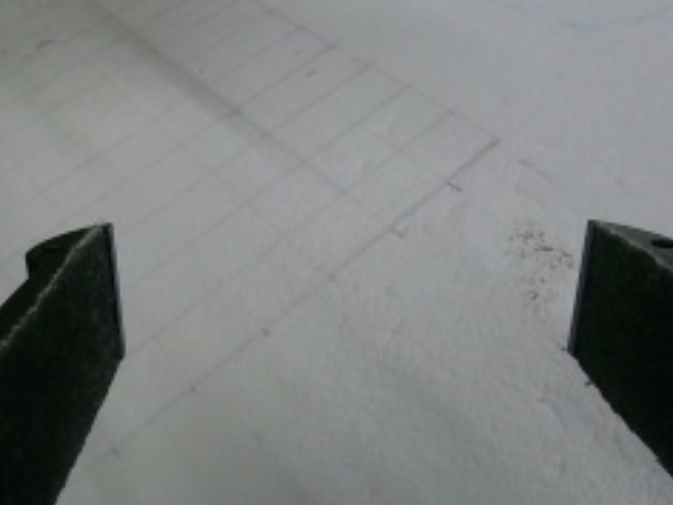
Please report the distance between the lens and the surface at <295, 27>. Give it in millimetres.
~246 millimetres
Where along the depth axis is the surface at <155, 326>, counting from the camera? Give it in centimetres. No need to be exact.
~17 centimetres
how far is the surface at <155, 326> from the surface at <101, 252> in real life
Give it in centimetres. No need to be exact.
~8 centimetres
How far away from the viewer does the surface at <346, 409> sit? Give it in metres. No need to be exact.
~0.15 metres
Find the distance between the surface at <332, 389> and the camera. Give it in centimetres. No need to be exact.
~15 centimetres
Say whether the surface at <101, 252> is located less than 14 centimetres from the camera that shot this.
yes
